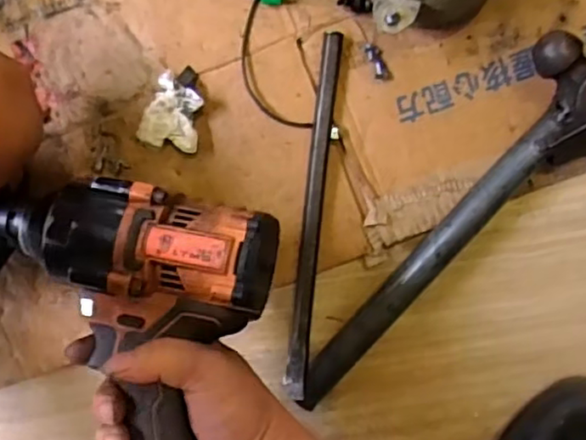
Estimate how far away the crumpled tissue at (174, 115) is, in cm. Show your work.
Edges: (187, 66), (187, 154)
Physical span ≈ 6.5 cm
Apparent span = 154 − 66 = 88 px
Focal length ≈ 650 px
Depth = focal length × physical span ÷ apparent span = 650 × 6.5 ÷ 88 = 48.0 cm
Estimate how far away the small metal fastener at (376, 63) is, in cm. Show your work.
Edges: (368, 42), (385, 80)
Physical span ≈ 3.0 cm
Apparent span = √((385 − 368)² + (80 − 42)²) = 42 px
Depth = focal length × physical span ÷ apparent span = 650 × 3.0 ÷ 42 = 46.4 cm
